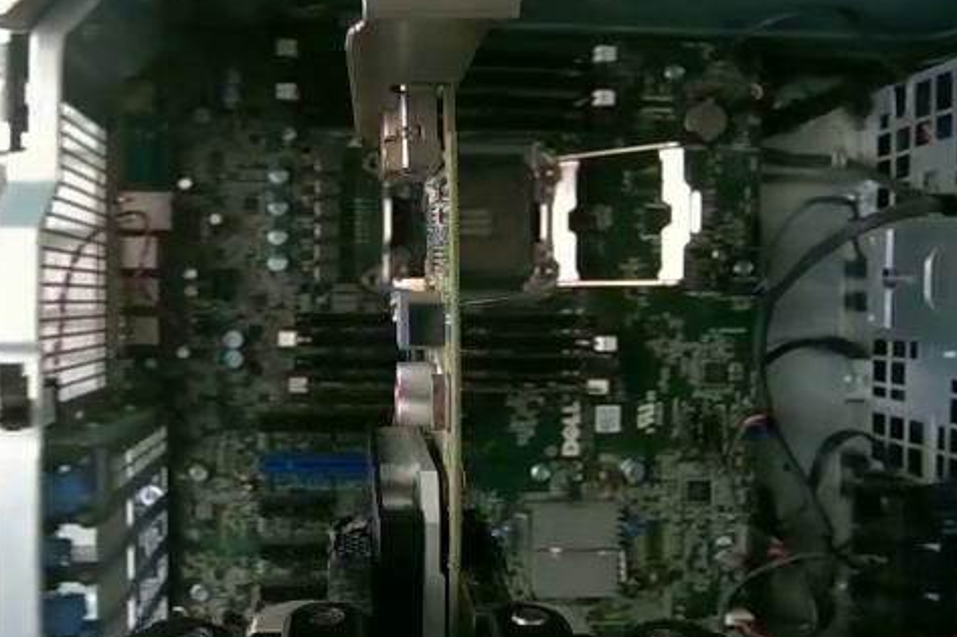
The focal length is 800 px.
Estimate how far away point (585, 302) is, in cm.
38.5
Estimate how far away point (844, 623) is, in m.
0.38
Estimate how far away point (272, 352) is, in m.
0.38
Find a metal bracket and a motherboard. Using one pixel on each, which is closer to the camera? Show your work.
Metal bracket: at (429, 7), depth ≈ 12.5 cm
Motherboard: at (605, 183), depth ≈ 38.5 cm
Depths: 12.5 < 38.5
Answer: metal bracket
